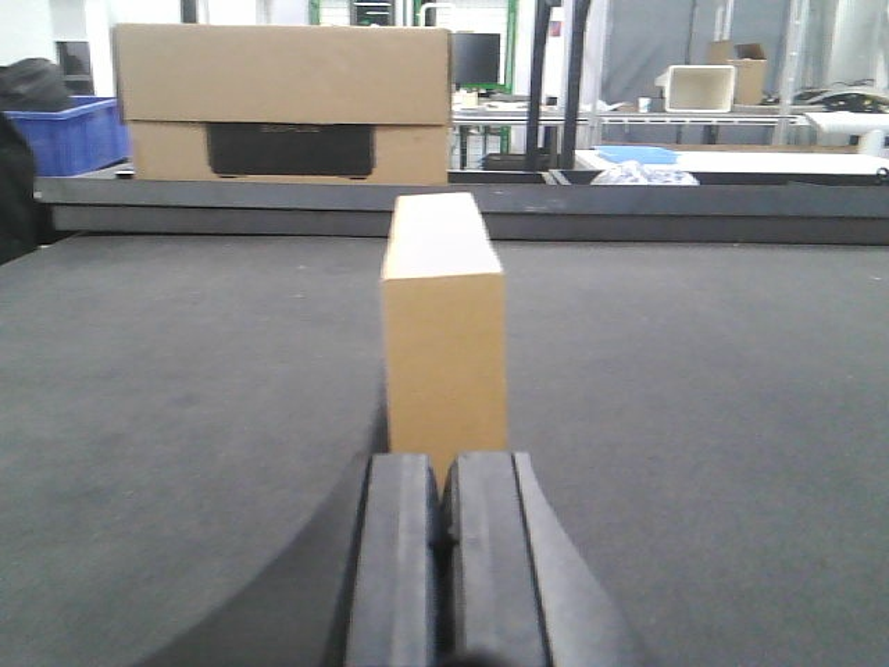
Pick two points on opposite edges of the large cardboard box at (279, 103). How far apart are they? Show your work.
Physical size ≈ 45.3 cm
Endpoints: (120, 101), (450, 107)
Apparent size = √((450 − 120)² + (107 − 101)²) = 330 px
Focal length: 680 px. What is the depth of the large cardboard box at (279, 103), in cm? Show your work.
Depth = focal length × physical size ÷ apparent size = 680 × 45.3 ÷ 330 = 93.3 cm
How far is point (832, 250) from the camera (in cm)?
92.0
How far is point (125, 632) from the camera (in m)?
0.301
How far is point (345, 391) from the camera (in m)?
0.522
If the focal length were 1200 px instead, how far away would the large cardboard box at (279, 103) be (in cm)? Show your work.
Depth = focal length × physical size ÷ apparent size = 1200 × 45.3 ÷ 330 = 164.7 cm
